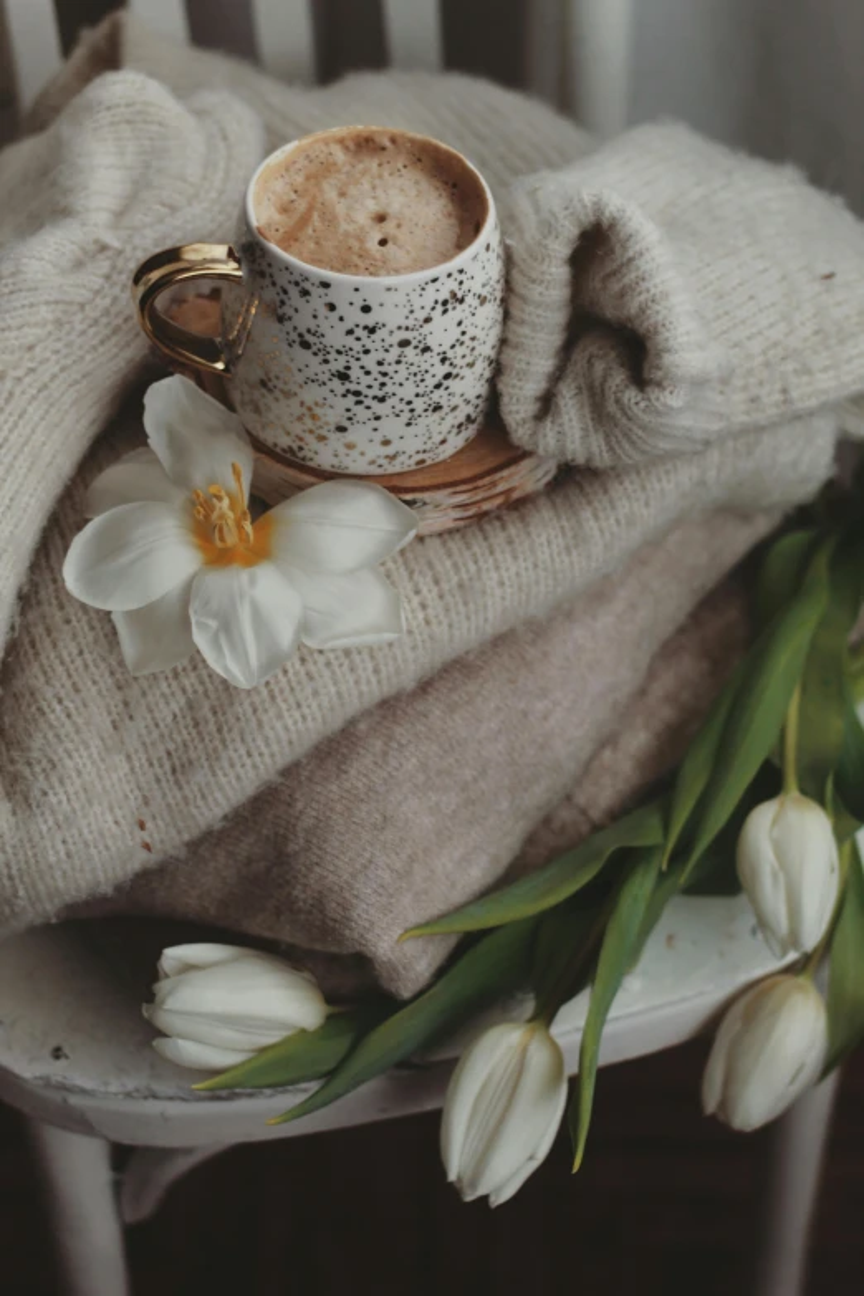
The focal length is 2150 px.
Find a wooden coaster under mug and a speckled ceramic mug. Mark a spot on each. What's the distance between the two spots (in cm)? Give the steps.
Wooden coaster under mug: at (417, 489), depth ~ 70.9 cm
Speckled ceramic mug: at (341, 343), depth ~ 66.0 cm
Gap across the image ~ 4.7 cm
Depth gap = 70.9 - 66.0 = 4.9 cm
Straight-line distance = sqrt(gap across the image**2 + depth gap**2) = sqrt(4.7**2 + 4.9**2) = 6.8 cm
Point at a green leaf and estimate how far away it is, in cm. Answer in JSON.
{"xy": [760, 702], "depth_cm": 75.3}
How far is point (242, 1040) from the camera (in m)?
0.73
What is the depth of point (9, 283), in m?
0.71
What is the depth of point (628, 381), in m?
0.69
